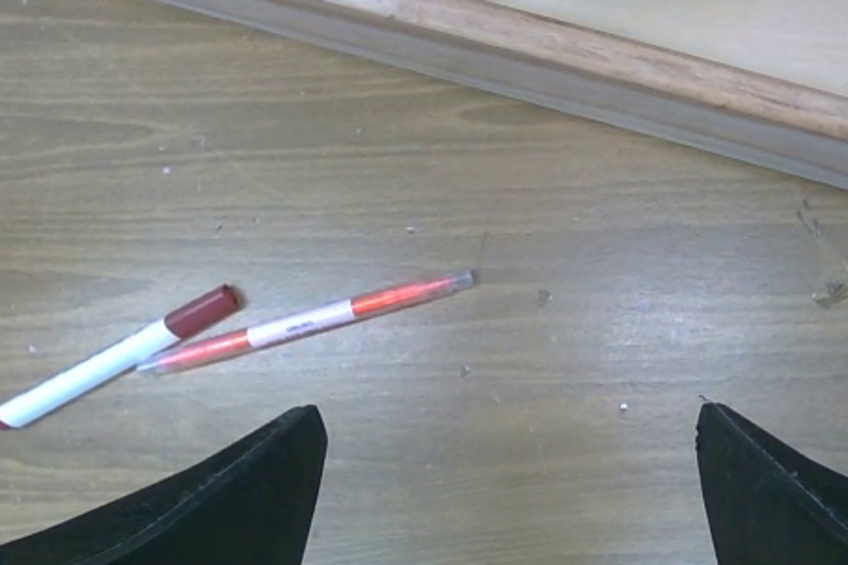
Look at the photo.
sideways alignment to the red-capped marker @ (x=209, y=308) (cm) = left 13.9
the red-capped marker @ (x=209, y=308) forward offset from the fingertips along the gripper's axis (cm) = 13.7
